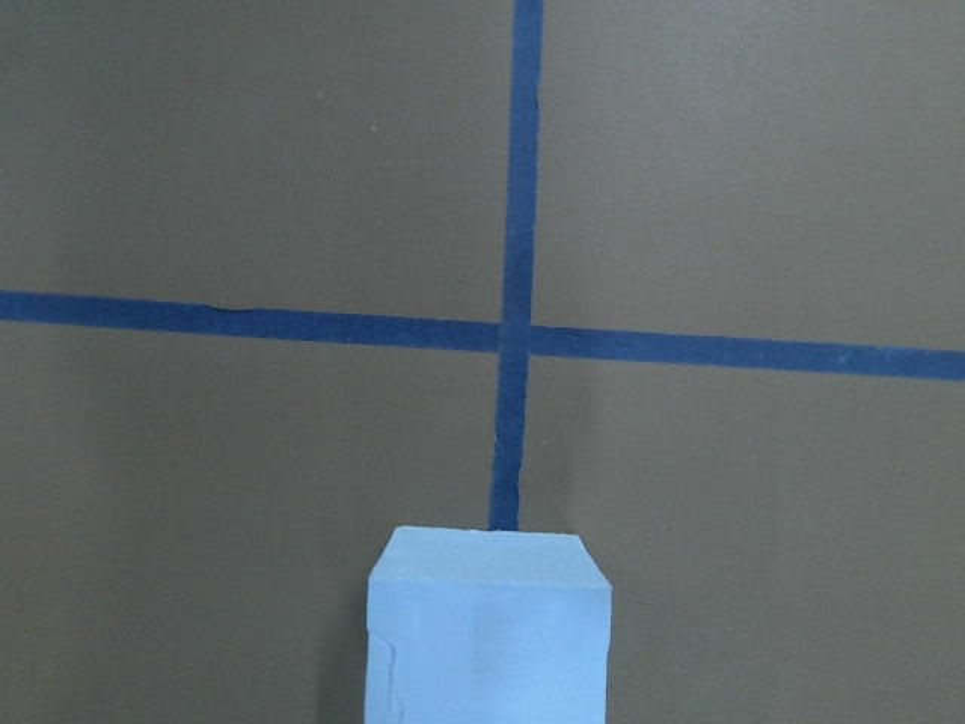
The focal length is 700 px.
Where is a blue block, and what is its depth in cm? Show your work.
Pixel: (490, 622)
Edges: (369, 624), (610, 631)
Span in the image = sqrt((610 - 369)**2 + (631 - 624)**2) = 241 px
True span ~ 5.8 cm
Distance from the camera = focal length * true span / span in the image = 700 * 5.8 / 241 = 16.8 cm
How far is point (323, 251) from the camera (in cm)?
23.3
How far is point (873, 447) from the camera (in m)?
0.231
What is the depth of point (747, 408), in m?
0.231
